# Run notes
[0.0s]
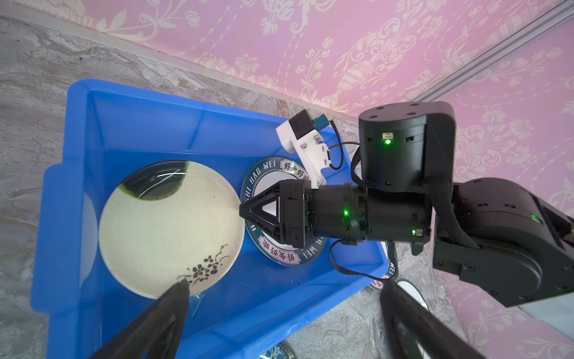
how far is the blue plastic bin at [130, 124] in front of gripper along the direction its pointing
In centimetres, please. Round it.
16 cm

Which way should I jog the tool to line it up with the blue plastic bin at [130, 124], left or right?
left

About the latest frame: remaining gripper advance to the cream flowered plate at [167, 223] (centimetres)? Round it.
13 cm

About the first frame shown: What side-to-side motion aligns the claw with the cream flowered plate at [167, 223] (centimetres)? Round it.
14 cm left

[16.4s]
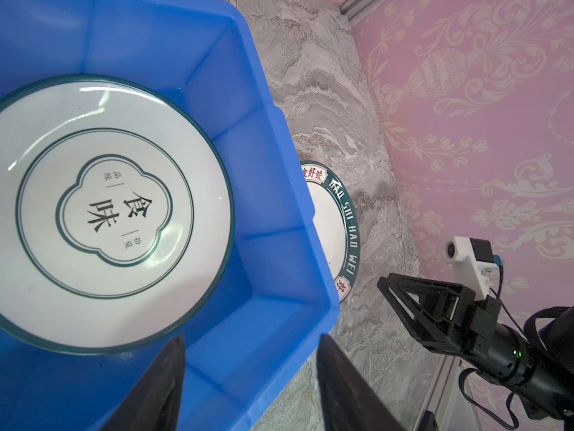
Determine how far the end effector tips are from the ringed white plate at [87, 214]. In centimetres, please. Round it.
15 cm

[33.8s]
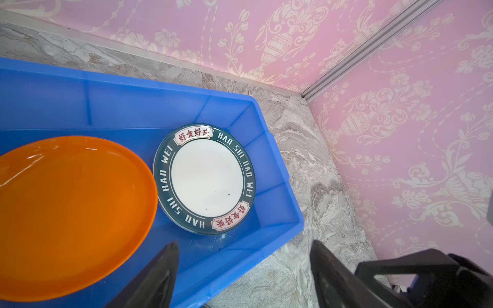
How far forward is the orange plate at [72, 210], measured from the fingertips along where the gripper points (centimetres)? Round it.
8 cm

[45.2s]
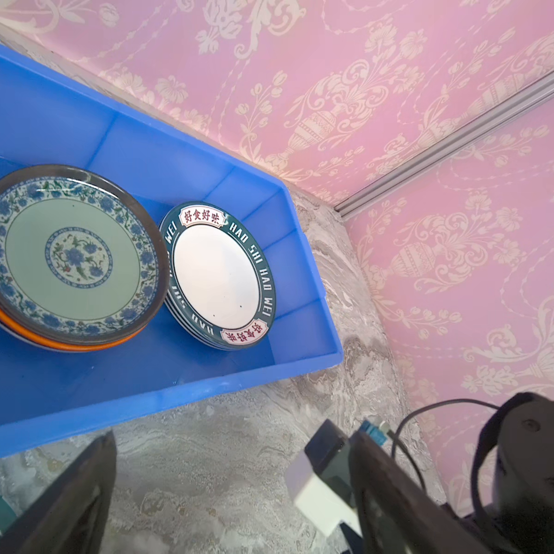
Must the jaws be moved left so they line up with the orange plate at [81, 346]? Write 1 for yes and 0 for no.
1

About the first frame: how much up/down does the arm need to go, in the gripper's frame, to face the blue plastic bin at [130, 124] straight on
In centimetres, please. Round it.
4 cm up

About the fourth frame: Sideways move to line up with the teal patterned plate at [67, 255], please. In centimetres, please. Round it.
13 cm left

